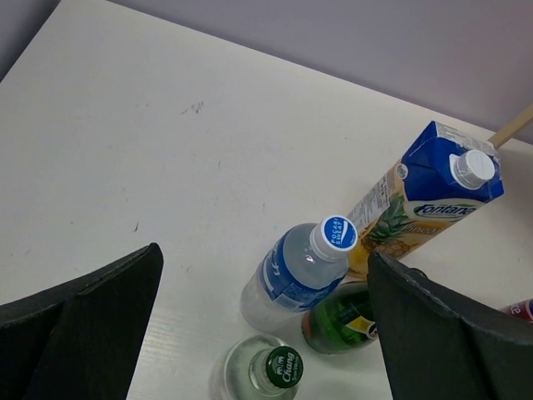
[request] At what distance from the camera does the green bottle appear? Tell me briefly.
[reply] It's 35.2 centimetres away.
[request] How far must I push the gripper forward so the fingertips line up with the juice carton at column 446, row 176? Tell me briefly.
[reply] The juice carton at column 446, row 176: 13.4 centimetres.
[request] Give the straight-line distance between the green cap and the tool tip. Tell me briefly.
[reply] The green cap is 12.7 centimetres away.
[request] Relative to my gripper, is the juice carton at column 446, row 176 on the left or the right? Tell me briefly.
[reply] Easy: right.
